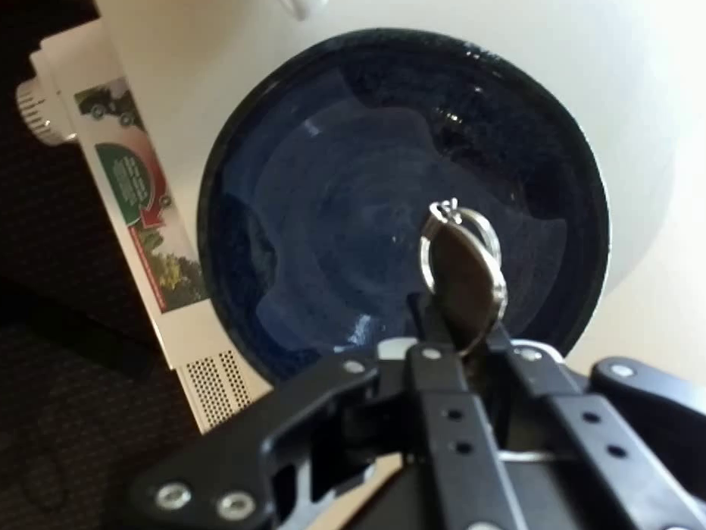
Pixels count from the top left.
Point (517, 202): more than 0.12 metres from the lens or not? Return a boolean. True
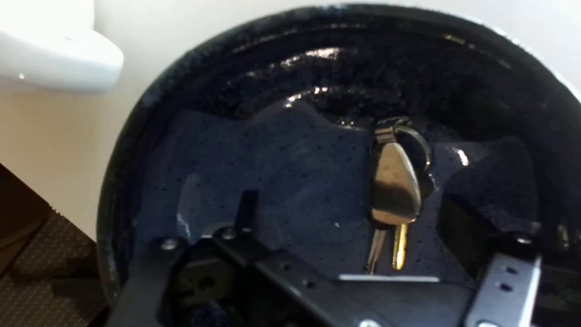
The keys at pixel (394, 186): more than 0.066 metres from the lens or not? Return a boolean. True
